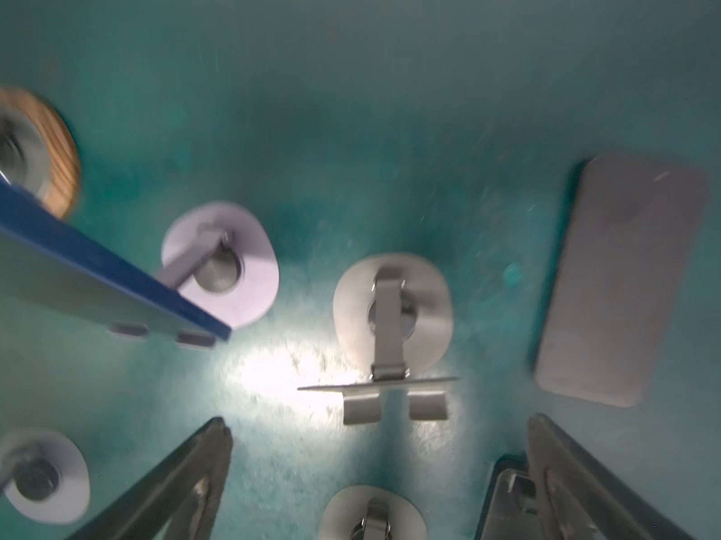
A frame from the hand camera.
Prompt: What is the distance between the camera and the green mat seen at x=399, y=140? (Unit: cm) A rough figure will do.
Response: 19 cm

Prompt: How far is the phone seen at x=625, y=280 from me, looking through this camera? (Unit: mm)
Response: 184 mm

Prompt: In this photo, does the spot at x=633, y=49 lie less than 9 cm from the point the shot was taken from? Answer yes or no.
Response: No

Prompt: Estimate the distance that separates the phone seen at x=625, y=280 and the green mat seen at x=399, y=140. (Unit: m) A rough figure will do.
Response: 0.17 m

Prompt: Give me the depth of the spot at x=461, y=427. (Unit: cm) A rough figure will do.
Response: 22 cm

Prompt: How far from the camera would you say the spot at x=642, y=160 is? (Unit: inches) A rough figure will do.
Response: 7 in

